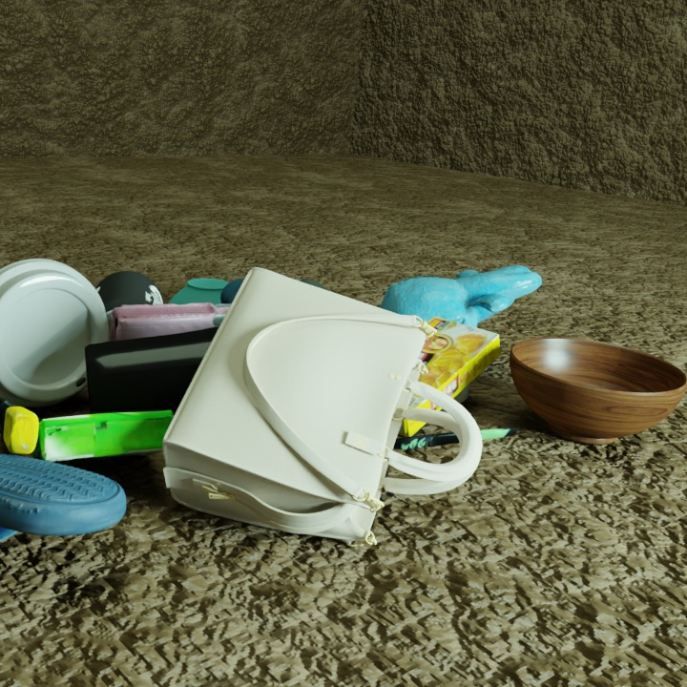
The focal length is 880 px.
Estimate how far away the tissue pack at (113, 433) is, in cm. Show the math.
Edges: (38, 441), (168, 428)
Actual span ≈ 9.6 cm
Span in pixels = √((168 − 38)² + (441 − 428)²) = 131 px
Distance = focal length × actual span / span in pixels = 880 × 9.6 / 131 = 64.5 cm
